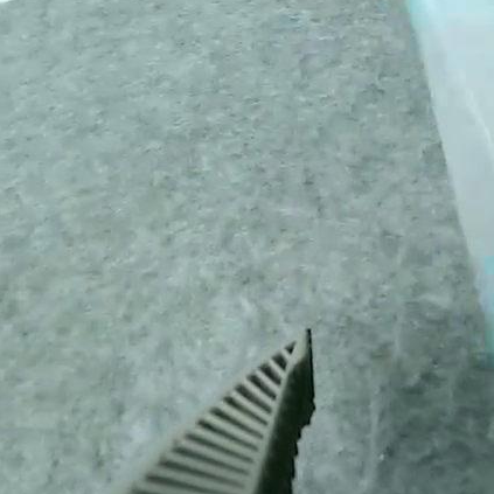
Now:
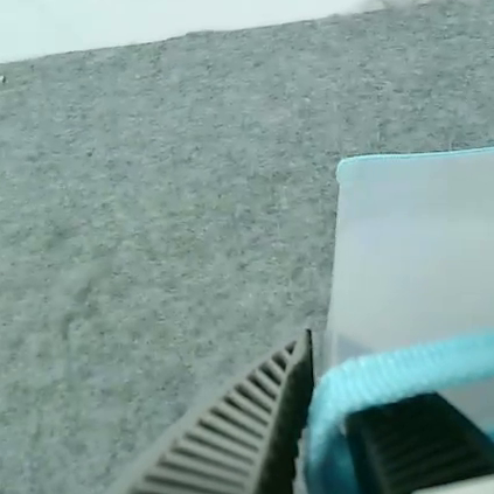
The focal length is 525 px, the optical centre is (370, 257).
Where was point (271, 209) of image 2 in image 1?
[192, 172]
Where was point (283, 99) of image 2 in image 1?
[191, 44]
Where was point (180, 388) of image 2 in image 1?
[116, 381]
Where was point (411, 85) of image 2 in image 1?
[330, 11]
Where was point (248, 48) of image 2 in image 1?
out of view
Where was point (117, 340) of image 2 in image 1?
[43, 339]
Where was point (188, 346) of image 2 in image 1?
[120, 335]
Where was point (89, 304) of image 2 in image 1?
[8, 303]
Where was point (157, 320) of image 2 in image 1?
[83, 312]
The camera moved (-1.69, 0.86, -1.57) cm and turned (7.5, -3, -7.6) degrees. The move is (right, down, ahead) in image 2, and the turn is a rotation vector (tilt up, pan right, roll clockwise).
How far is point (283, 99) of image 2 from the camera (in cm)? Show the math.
In image 1: (191, 44)
Lens distortion: small
With the camera's turn undone = (191, 44) rotated by (-7.5, 3, 7.6) degrees = (252, 104)
Parallax in x = 252 - 283 = -31 px
Pixels from centre = 252 - 370 = -118 px
Depth = (focal length · move right - pixels from centre · move ahead) / parallax = (525 · (-1.69) - (-118) · (-1.57)) / (-31) = (-887.25 - 185.26) / (-31) = -1072.51 / (-31) = 34.6 cm
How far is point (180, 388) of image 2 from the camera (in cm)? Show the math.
In image 1: (116, 381)
Lens distortion: small
With the camera's turn undone = (116, 381) rotated by (-7.5, 3, 7.6) degrees = (122, 418)
Parallax in x = 122 - 180 = -58 px
Pixels from centre = 122 - 370 = -248 px
Depth = (focal length · move right - pixels from centre · move ahead) / parallax = (525 · (-1.69) - (-248) · (-1.57)) / (-58) = (-887.25 - 389.36) / (-58) = -1276.61 / (-58) = 22.0 cm
